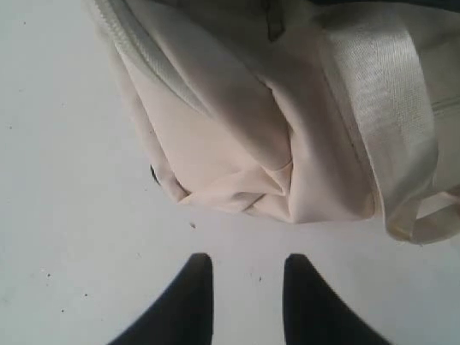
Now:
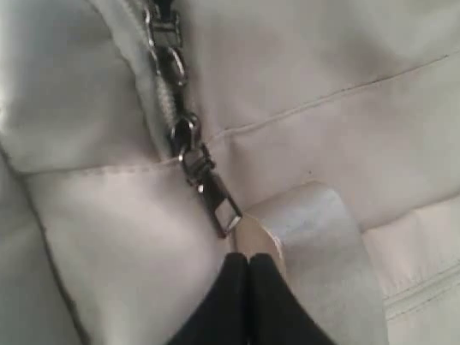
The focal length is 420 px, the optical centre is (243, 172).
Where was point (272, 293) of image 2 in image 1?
on the gripper
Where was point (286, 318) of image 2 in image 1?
on the gripper
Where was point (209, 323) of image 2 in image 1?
on the gripper
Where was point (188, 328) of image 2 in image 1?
on the gripper
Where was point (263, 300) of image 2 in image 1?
on the gripper
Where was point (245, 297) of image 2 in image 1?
on the gripper
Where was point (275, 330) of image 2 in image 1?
on the gripper
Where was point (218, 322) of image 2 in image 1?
on the gripper
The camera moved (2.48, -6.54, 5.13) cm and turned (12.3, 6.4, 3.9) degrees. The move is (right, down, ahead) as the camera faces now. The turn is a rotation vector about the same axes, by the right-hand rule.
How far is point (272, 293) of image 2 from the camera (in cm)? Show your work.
Match in image 1: it moves with the camera, so can't triangulate
Depth ~ 9.2 cm
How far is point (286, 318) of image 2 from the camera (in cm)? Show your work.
Match in image 1: it moves with the camera, so can't triangulate
Depth ~ 8.3 cm
